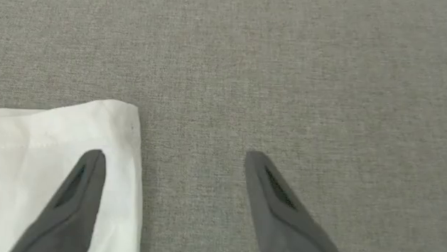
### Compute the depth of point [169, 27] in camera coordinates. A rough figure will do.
~21 cm

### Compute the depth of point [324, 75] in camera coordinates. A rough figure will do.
~21 cm

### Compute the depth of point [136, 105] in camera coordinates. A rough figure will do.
~19 cm

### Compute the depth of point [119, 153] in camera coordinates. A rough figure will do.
~17 cm

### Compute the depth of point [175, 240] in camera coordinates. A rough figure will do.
~17 cm

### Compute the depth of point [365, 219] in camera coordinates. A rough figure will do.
~19 cm

